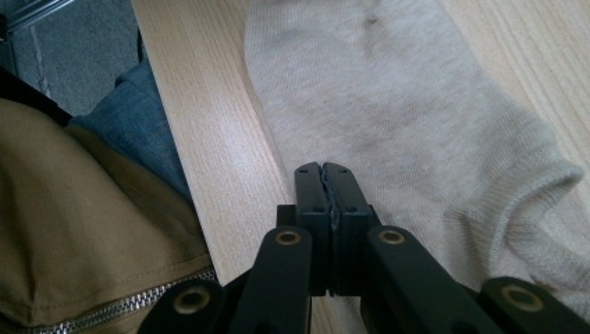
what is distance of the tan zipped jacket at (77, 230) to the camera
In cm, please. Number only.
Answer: 15.7
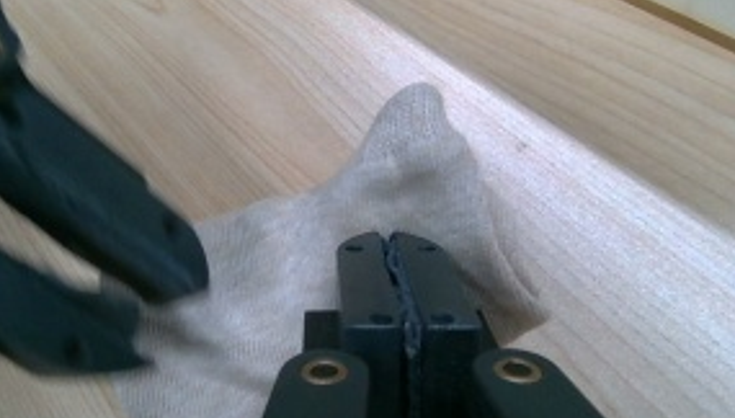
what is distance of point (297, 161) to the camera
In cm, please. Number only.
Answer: 16.3
